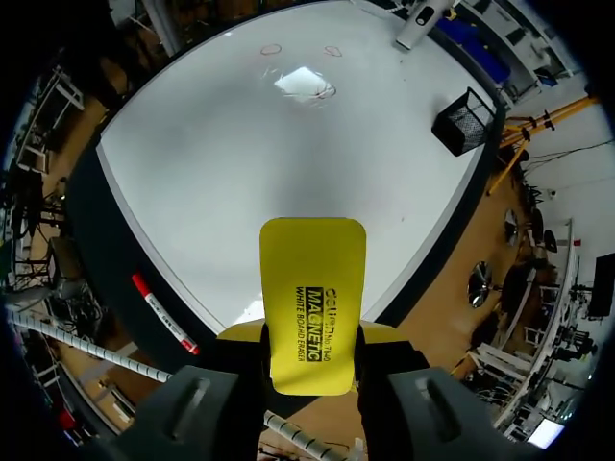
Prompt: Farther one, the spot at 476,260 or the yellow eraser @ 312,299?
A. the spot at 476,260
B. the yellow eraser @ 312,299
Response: A

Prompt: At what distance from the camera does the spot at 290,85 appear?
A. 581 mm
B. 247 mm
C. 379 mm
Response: B

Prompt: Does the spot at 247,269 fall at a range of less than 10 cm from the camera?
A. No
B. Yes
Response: A

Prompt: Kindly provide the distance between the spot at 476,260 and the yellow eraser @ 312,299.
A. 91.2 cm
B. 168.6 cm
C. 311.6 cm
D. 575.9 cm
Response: B

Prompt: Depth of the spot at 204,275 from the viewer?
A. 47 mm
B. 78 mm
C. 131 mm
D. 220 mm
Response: D

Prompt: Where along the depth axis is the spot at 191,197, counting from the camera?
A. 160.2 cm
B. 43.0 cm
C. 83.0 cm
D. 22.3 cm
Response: D

